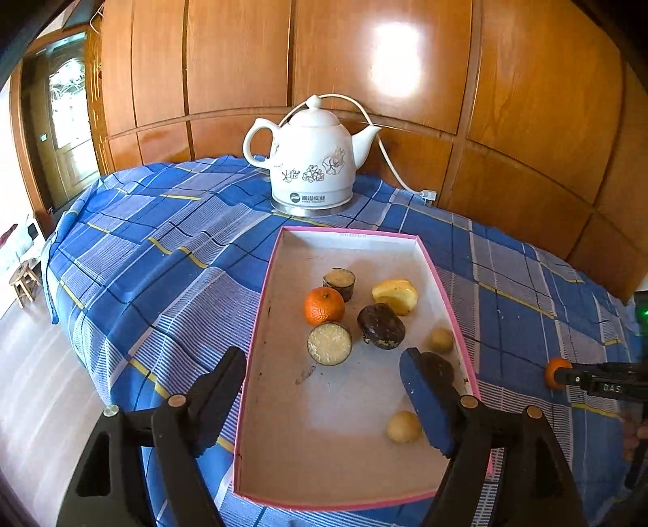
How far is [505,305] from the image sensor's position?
0.290 meters

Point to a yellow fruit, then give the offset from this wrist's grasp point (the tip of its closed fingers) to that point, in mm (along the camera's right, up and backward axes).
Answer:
[395, 295], offset (77, 22, -122)

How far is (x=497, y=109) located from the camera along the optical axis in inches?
11.99

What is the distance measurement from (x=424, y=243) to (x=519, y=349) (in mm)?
217

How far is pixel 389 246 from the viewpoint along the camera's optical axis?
13.06 inches

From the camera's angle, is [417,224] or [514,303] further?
[417,224]

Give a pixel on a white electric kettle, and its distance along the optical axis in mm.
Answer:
(312, 162), 347 mm

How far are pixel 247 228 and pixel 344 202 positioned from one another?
175mm

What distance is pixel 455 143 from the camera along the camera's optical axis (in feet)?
1.322

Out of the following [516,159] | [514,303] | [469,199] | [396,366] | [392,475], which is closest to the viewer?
[392,475]

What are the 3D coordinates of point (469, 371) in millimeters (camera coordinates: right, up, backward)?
(131, -79, -184)

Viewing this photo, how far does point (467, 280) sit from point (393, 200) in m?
0.235

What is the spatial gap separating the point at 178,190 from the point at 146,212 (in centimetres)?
10.7

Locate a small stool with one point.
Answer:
(24, 280)

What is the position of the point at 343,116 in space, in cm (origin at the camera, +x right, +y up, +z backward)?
(4.7, 36.7, -46.0)

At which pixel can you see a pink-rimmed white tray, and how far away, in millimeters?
(259, 324), 219 millimeters

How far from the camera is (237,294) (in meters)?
0.273

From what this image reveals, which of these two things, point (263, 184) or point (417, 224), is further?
point (263, 184)

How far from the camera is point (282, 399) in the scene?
190 mm

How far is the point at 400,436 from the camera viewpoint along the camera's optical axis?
0.153 metres

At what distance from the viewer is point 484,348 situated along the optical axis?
23.7 centimetres
